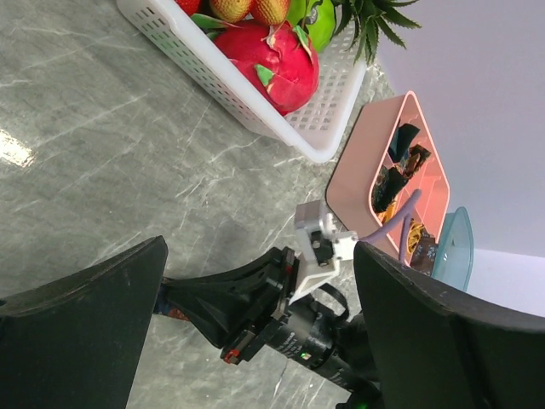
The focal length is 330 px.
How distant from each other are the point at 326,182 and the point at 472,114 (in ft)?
1.14

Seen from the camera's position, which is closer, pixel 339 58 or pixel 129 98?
pixel 129 98

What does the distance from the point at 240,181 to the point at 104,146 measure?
0.522 feet

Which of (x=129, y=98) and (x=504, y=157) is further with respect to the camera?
(x=504, y=157)

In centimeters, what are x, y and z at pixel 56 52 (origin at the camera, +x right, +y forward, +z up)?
(-16.9, 25.9, 12.1)

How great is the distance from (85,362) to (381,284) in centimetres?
9.0

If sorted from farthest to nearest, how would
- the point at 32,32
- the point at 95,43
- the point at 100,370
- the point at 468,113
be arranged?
1. the point at 468,113
2. the point at 95,43
3. the point at 32,32
4. the point at 100,370

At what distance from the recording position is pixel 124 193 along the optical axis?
0.30 meters

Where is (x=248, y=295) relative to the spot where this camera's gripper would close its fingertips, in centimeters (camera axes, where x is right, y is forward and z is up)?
(-1.4, 14.0, -5.9)

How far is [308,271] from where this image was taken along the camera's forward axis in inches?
10.67

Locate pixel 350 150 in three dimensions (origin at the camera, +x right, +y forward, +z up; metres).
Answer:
(0.129, 0.544, 0.092)

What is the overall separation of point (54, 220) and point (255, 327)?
18.7 cm

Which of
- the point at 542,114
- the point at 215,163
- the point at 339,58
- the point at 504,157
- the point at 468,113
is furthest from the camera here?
the point at 504,157

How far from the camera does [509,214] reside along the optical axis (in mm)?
836

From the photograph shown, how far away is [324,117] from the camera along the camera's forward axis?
37.2cm

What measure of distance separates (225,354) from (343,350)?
10.6 centimetres

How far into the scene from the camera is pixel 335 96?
1.245 ft

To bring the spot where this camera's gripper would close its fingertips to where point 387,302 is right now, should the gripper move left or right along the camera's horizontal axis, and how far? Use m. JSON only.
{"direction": "right", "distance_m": 0.043}

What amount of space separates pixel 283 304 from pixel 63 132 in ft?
0.74

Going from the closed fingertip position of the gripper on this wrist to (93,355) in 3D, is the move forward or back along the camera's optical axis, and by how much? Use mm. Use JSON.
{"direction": "back", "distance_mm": 59}

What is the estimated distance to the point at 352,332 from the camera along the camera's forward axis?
27.9cm

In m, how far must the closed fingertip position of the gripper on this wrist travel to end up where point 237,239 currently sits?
0.26

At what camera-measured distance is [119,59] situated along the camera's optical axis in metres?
0.29

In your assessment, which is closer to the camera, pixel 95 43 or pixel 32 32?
pixel 32 32

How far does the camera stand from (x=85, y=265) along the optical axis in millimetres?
285

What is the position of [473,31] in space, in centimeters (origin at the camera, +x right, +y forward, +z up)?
(31.1, 50.6, 26.9)

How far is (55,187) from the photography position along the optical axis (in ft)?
0.87
